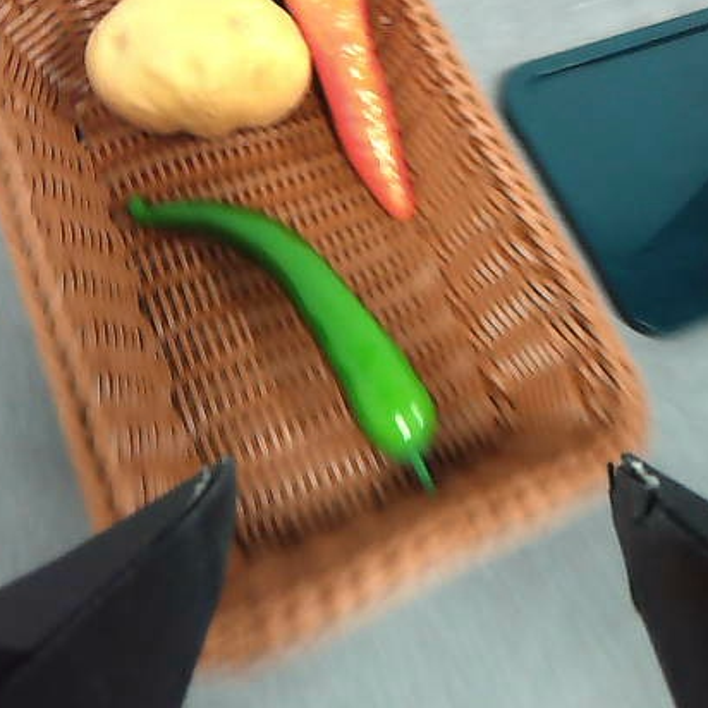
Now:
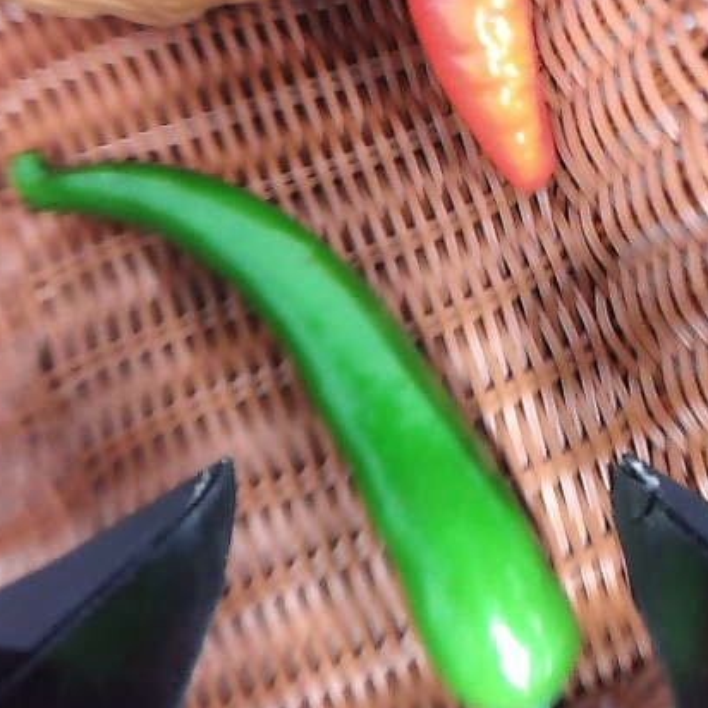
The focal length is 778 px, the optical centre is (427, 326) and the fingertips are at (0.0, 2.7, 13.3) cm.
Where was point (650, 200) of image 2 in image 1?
[459, 217]
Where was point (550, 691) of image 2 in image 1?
[424, 446]
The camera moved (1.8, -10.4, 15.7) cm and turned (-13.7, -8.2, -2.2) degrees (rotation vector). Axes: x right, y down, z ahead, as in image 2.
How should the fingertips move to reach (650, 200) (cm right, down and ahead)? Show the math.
Match in image 1: (459, 217)
Lens distortion: small
Without the rotation = (459, 217) rotated by (13.7, 8.2, 2.2) degrees = (587, 16)
Disparity in y = 16 - 200 = -184 px
Pixels from centre = 16 - 326 = -310 px
Depth = (focal length * move down - pixels from centre * move ahead) / disparity = (778 * (-10.4) - (-310) * 15.7) / (-184) = (-8091.2 - (-4867)) / (-184) = -3224.2 / (-184) = 17.5 cm
Right of the camera = (x - centre x) * depth / focal length = (650 - 427) * 17.5 / 778 = 5.0 cm
Down from the camera = (y - centre y) * depth / focal length = (200 - 326) * 17.5 / 778 = -2.8 cm
From the fingertips = (right, down, depth) - fingertips = (5.0, -2.8, 17.5) - (0.0, 2.7, 13.3) = (5.0, -5.5, 4.2) cm
Is that point where the fingertips would close? no
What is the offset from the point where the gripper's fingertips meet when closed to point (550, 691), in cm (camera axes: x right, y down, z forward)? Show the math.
Match in image 1: (424, 446)
Lens distortion: small
Without the rotation = (424, 446) rotated by (13.7, 8.2, 2.2) degrees = (535, 261)
Disparity in y = 261 - 691 = -430 px
Pixels from centre = 261 - 326 = -65 px
Depth = (focal length * move down - pixels from centre * move ahead) / disparity = (778 * (-10.4) - (-65) * 15.7) / (-430) = (-8091.2 - (-1020.5)) / (-430) = -7070.7 / (-430) = 16.4 cm
Right of the camera = (x - centre x) * depth / focal length = (550 - 427) * 16.4 / 778 = 2.6 cm
Down from the camera = (y - centre y) * depth / focal length = (691 - 326) * 16.4 / 778 = 7.7 cm
From the fingertips = (right, down, depth) - fingertips = (2.6, 7.7, 16.4) - (0.0, 2.7, 13.3) = (2.6, 5.0, 3.1) cm
Is that point where the fingertips would close? no
